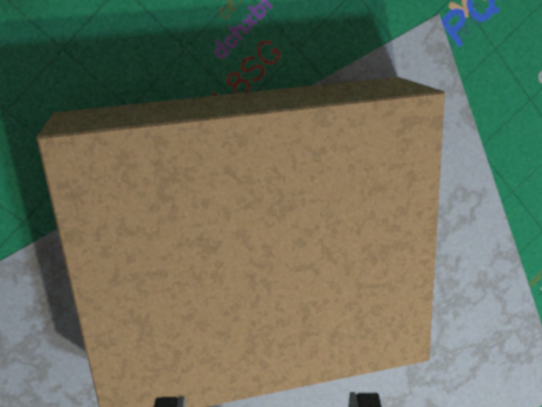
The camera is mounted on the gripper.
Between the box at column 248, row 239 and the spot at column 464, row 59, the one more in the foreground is the box at column 248, row 239.
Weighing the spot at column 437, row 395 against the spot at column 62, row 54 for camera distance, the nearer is the spot at column 62, row 54.
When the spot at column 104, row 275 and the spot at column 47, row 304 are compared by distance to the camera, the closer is the spot at column 104, row 275.
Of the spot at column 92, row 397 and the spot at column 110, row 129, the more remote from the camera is the spot at column 92, row 397.
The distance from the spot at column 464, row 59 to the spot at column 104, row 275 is 188 mm.
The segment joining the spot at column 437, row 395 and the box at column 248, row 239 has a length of 188 mm.
